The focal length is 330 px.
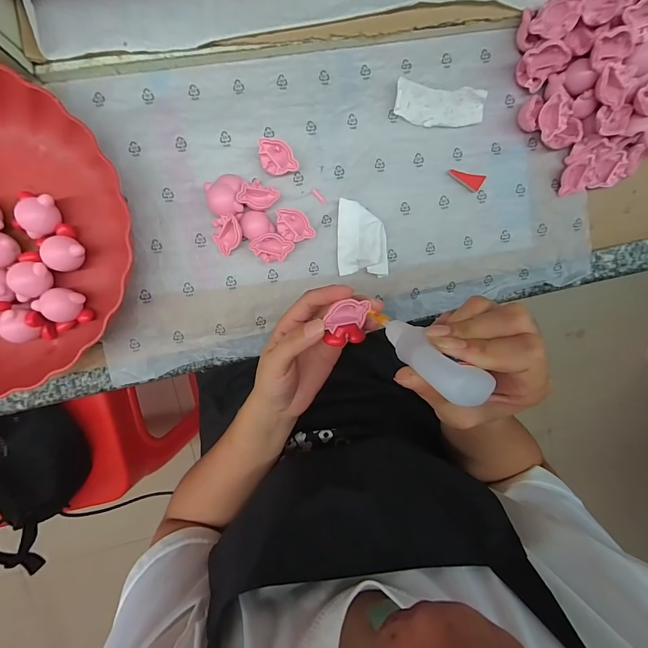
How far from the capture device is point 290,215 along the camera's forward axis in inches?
11.73

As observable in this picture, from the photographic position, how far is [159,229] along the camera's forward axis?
0.29 m

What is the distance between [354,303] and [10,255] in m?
0.28

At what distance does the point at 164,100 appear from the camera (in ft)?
0.95

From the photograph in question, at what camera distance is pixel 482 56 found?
0.31m

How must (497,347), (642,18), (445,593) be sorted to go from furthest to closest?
(642,18) → (445,593) → (497,347)

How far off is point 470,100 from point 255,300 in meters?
0.27

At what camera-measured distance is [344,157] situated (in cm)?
30.5

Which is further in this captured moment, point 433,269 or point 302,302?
point 433,269

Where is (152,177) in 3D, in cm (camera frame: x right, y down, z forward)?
(-15.0, -12.8, 28.9)

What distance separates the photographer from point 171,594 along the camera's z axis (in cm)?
24.3

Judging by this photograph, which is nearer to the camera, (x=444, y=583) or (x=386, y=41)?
(x=444, y=583)

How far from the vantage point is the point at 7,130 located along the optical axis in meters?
0.28

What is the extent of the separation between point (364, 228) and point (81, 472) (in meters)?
0.62

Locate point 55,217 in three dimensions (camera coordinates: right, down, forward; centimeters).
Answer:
(-22.2, -8.8, 27.4)

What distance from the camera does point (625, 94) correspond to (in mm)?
283

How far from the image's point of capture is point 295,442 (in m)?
0.36

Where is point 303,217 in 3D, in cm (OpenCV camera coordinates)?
(-1.8, -9.5, 29.7)

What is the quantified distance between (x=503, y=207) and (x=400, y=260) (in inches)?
4.45

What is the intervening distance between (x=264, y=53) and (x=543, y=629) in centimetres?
45.7

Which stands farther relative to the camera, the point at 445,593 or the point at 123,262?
the point at 123,262

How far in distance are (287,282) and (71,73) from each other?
0.24 metres

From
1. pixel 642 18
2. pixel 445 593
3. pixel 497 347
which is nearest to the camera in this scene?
pixel 497 347
